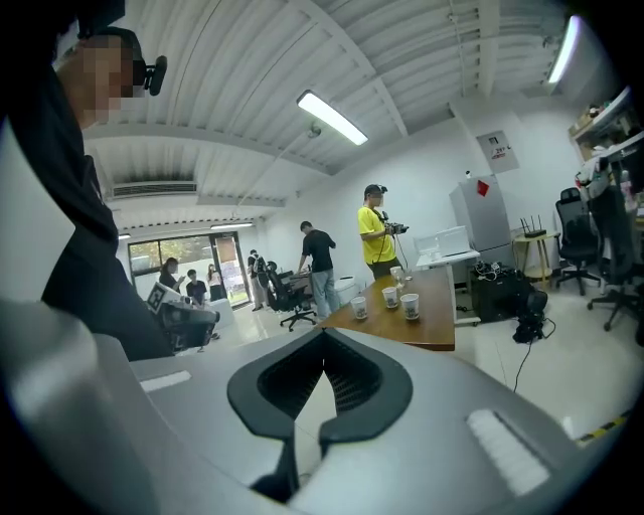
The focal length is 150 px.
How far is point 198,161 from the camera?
1729 millimetres

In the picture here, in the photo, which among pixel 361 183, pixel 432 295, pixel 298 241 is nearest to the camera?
pixel 432 295

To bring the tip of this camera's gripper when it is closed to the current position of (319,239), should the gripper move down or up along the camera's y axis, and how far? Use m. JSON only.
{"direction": "up", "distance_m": 0.256}

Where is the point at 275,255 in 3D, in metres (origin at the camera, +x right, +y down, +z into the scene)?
(-1.689, 0.099, 5.069)

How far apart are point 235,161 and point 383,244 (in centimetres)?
262.4

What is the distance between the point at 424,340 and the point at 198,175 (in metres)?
3.428

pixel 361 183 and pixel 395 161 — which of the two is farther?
pixel 361 183

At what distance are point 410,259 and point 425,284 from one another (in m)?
1.732

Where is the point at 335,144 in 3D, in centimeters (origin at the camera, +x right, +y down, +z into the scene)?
(20.9, -196.3, 236.7)

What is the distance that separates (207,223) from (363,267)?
4.673 meters

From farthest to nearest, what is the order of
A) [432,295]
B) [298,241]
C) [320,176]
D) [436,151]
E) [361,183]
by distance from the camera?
[298,241], [320,176], [361,183], [436,151], [432,295]

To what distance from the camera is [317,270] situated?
2.284 meters

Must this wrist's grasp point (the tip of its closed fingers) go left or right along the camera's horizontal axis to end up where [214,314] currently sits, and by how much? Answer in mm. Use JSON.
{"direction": "left", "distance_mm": 227}

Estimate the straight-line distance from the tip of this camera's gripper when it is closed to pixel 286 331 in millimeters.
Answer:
2578

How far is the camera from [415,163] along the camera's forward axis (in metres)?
2.050

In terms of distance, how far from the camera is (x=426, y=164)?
1.940m

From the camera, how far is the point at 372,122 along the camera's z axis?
189.9 cm

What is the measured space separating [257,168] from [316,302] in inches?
104.03

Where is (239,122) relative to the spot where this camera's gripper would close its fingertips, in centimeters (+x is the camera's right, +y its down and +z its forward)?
(-105.4, -171.0, 128.8)

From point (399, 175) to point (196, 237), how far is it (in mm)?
5672

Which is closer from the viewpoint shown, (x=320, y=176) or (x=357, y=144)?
(x=357, y=144)

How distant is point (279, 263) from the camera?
4.944 m

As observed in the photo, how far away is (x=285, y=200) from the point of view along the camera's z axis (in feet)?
14.161

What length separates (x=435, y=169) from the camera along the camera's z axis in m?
1.864

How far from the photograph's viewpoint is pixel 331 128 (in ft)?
6.382

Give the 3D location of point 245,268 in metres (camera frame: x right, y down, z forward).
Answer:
(-2.731, 0.517, 4.848)

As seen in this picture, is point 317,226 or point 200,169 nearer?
point 200,169
